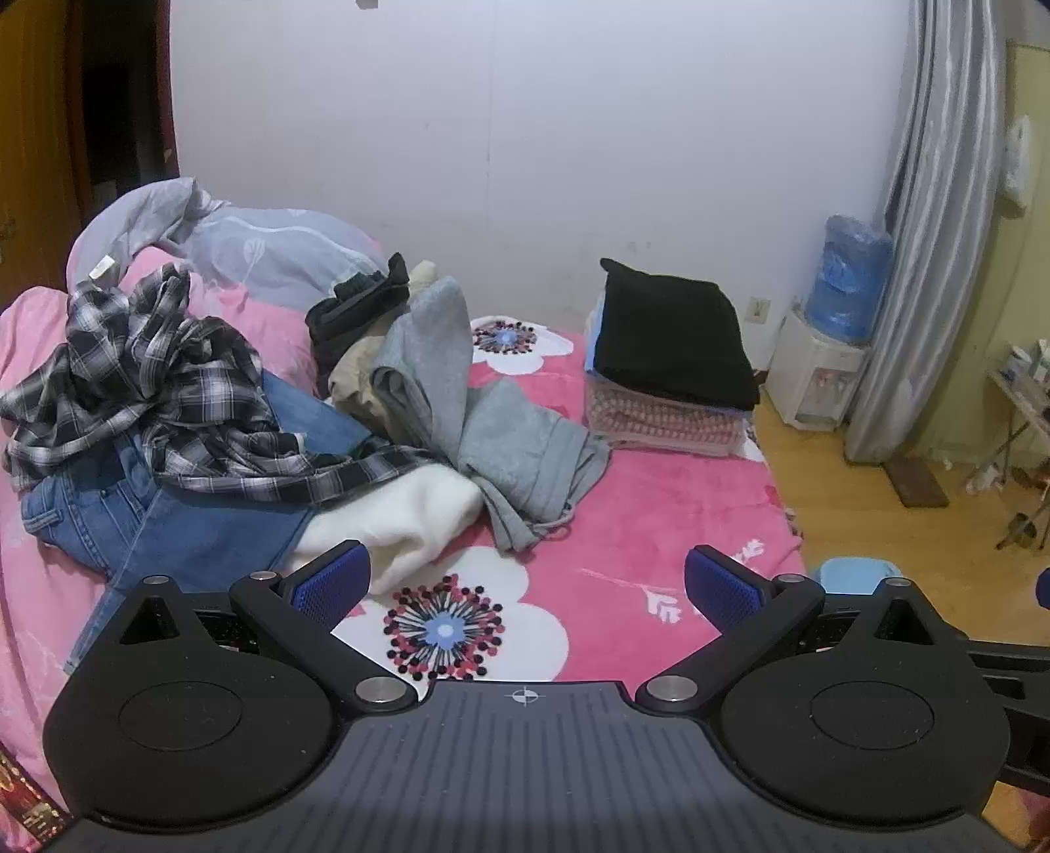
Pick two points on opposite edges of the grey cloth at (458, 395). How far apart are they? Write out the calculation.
Physical size ~ 33.6 cm
Edges: (392, 323), (570, 516)
Size in pixels = sqrt((570 - 392)**2 + (516 - 323)**2) = 263 px
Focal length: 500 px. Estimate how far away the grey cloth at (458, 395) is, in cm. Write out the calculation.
Depth = focal length * physical size / size in pixels = 500 * 33.6 / 263 = 63.9 cm
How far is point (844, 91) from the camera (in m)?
1.01
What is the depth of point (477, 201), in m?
1.45
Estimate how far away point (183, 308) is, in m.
0.43
